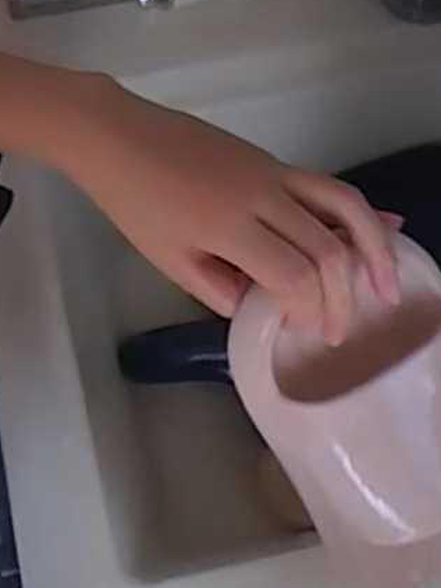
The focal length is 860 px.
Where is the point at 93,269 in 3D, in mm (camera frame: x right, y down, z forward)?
(-105, -20, 708)

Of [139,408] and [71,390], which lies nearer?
[71,390]

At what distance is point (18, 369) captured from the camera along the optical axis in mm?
578

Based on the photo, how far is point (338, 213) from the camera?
13.79 inches

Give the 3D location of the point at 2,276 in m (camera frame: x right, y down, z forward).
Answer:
(-0.150, -0.012, 0.587)

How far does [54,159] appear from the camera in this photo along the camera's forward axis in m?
0.384

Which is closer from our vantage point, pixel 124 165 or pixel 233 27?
pixel 124 165

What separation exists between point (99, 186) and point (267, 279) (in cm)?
9.3

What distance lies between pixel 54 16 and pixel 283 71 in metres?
0.184

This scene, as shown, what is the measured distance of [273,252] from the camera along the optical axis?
0.338 metres

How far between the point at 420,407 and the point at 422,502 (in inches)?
1.91

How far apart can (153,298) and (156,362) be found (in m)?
0.055

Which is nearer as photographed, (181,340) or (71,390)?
(71,390)

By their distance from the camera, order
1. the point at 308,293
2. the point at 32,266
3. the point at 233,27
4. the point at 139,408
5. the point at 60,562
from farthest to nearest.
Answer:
the point at 139,408
the point at 233,27
the point at 32,266
the point at 60,562
the point at 308,293

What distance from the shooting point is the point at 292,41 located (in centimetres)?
66.4

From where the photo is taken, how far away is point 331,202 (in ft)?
1.148

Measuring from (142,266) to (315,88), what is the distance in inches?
7.94

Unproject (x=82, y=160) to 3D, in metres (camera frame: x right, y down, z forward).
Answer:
(-0.061, -0.059, 0.378)

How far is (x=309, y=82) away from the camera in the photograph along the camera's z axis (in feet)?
2.237

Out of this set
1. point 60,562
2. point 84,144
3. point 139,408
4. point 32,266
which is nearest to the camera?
point 84,144

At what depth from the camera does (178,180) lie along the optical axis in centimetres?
35.6

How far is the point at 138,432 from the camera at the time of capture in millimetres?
737

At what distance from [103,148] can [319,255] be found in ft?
0.346
